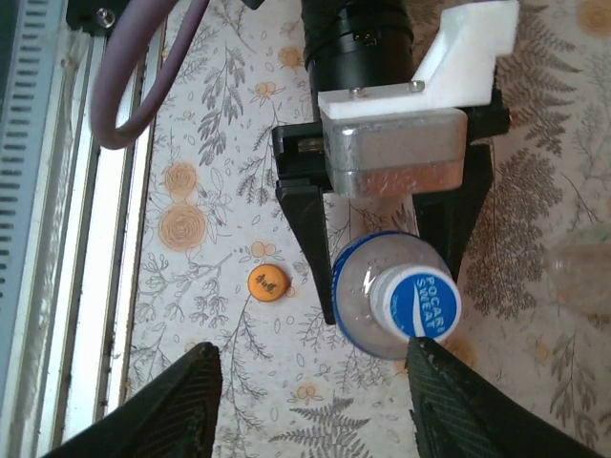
### If a laser pointer held at the orange cap near (269, 282) put its dot on the Pocari Sweat bottle near (366, 320), in which direction across the image was it shining, left or right?
Right.

### To grab the Pocari Sweat bottle near (366, 320) from the side while staying clear of the orange cap near (269, 282), approach from its left or right side, camera's view?
Right.

### Does the orange cap near (269, 282) miss out on being the more distant of it and the Pocari Sweat bottle near (366, 320) from the lens?
No.

